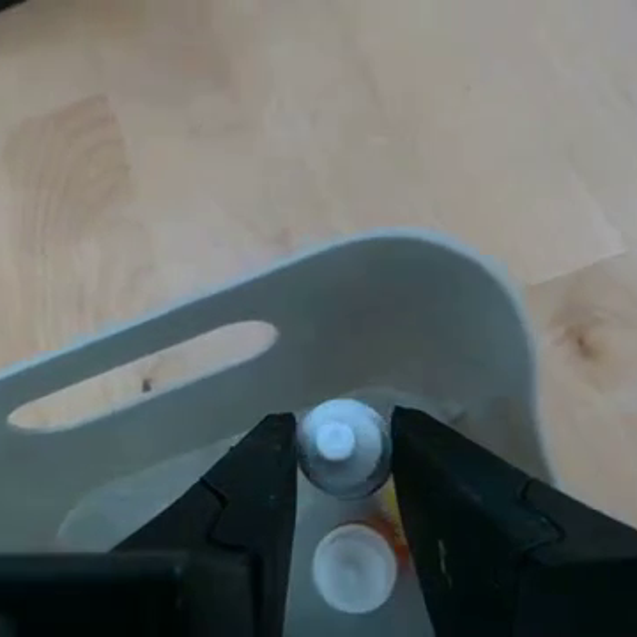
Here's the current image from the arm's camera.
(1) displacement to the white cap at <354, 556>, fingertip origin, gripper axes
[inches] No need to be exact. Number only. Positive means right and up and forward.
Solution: [0, -1, 0]
